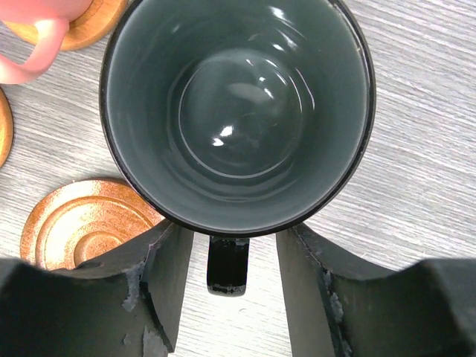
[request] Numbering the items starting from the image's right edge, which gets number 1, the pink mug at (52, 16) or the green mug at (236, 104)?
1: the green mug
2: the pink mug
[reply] 1
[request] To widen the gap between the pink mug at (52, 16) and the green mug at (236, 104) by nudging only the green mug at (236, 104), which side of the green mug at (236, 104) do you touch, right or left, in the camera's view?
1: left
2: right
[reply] 1
